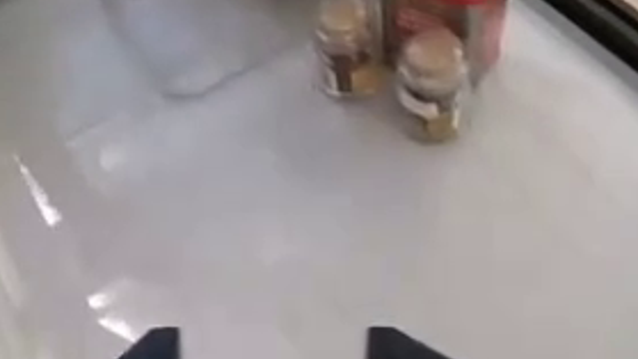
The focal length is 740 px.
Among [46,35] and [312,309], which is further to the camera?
[46,35]

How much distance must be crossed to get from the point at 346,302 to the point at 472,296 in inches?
2.60

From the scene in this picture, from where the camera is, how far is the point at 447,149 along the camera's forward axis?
1.502 feet

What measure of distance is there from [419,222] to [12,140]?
284 millimetres

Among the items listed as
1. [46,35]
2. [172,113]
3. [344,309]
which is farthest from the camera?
[46,35]

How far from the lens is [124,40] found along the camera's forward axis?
21.34 inches

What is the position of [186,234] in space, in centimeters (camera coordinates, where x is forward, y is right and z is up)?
(44.2, -8.1, -3.3)

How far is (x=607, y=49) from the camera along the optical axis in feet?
1.600

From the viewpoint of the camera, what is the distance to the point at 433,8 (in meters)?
0.432

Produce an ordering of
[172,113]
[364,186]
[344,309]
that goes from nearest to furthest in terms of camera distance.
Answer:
[344,309] → [364,186] → [172,113]

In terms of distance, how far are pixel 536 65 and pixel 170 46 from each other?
0.245 m

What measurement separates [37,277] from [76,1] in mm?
245

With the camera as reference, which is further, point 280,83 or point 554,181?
point 280,83

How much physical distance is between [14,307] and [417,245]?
240 millimetres

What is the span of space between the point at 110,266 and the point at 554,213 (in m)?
0.255

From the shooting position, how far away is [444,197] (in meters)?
0.440

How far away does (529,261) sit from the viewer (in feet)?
1.355

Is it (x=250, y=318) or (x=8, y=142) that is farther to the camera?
(x=8, y=142)

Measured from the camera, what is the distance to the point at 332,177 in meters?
0.456

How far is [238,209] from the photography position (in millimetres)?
449

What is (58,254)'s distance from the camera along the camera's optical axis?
0.442 meters

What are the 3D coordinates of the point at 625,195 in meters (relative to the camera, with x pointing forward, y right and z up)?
(0.430, 0.164, -0.010)

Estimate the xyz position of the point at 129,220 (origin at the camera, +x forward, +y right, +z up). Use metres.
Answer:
(0.452, -0.119, -0.026)
